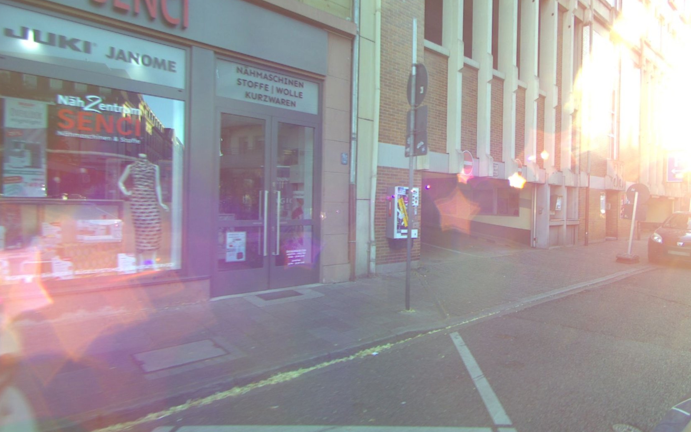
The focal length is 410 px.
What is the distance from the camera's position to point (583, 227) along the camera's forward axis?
14991 millimetres

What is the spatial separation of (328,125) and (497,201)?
9.55m

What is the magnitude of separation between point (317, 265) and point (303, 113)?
2.56 meters

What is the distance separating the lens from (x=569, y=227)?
1470cm

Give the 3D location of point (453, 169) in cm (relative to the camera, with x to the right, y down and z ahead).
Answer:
(259, -107, 987)

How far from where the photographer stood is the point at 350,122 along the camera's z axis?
7667 millimetres

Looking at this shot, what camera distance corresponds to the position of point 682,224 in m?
13.0

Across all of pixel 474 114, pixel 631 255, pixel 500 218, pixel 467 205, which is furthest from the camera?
pixel 467 205

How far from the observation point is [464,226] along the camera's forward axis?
15970 mm

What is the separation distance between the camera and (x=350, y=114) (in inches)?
302

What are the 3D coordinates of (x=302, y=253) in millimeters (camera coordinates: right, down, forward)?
(-826, 713, 8116)

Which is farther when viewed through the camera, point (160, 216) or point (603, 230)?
point (603, 230)

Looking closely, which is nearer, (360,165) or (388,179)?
(360,165)

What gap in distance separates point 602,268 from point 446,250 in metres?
3.82

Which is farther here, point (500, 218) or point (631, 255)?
point (500, 218)

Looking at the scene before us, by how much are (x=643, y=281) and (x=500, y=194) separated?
22.1 feet

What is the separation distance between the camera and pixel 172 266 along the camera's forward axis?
624 cm

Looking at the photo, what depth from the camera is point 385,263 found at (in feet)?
27.8

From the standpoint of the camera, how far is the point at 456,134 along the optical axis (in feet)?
32.1

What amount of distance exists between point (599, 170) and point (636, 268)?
662cm

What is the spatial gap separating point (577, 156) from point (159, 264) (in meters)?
14.3

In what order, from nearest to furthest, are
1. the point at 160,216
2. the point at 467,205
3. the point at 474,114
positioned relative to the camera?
the point at 160,216 → the point at 474,114 → the point at 467,205

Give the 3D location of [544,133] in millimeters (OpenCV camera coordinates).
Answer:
(6438, -2559, 13214)
